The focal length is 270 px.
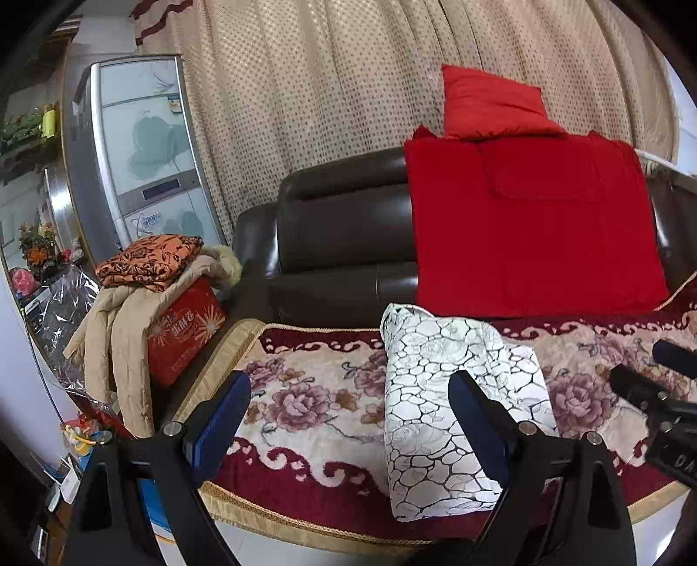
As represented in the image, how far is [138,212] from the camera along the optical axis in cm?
75.5

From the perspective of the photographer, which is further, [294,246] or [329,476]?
[294,246]

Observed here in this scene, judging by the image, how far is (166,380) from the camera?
52.0 cm

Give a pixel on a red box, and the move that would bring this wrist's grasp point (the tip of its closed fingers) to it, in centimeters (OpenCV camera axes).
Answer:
[183, 331], offset (-41.3, 5.3, 44.3)

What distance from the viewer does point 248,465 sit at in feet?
1.24

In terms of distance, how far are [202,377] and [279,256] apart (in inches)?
19.33

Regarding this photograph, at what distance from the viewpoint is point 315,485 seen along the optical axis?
0.33m

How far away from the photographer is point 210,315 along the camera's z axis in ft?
2.18

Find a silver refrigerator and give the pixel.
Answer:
(140, 144)

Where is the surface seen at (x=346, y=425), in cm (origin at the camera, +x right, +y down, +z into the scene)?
(-0.4, 21.9, 41.7)

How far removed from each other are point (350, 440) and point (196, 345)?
0.48 metres

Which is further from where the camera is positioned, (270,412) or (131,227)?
(131,227)

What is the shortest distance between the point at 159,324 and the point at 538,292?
90.3 cm

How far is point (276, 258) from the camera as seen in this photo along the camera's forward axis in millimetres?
906

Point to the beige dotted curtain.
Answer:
[327, 79]

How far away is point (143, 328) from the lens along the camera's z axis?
1.377 ft

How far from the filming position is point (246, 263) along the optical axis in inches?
36.75

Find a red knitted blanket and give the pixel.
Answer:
(536, 227)

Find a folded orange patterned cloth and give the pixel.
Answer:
(148, 261)

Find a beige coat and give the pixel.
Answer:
[113, 331]

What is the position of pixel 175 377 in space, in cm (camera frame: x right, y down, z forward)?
(-43.4, 20.3, 54.4)

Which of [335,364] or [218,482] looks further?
[335,364]

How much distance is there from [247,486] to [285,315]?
543 mm
